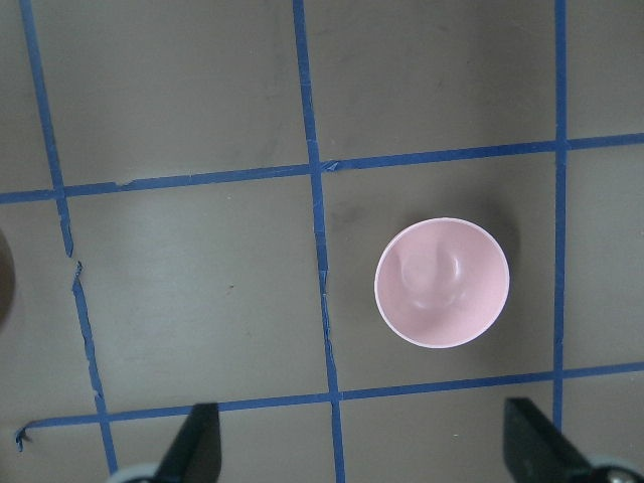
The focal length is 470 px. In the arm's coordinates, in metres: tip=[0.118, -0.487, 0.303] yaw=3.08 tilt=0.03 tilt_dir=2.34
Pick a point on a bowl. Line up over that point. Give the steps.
Bowl: at (441, 284)
Spot straight below the gripper: (330, 262)
Offset right in the picture ≈ 0.110 m
Offset up in the picture ≈ -0.025 m
Picture right, in the arm's axes = (cos(yaw), sin(yaw)) = (cos(3.08), sin(3.08)) = (-0.998, 0.062)
Picture up, in the arm's axes = (-sin(yaw), cos(yaw)) = (-0.062, -0.998)
Move = offset right · picture right + offset up · picture up = 0.110 · (-0.998, 0.062) + (-0.025) · (-0.062, -0.998) = (-0.108, 0.032) m
Target = tip + move = (0.118, -0.487) + (-0.108, 0.032) = (0.010, -0.455) m
Distance to move = √((-0.108)² + 0.032²) = 0.113 m
Lined up already (within 0.02 m)? 0.113 ≥ 0.02, so no
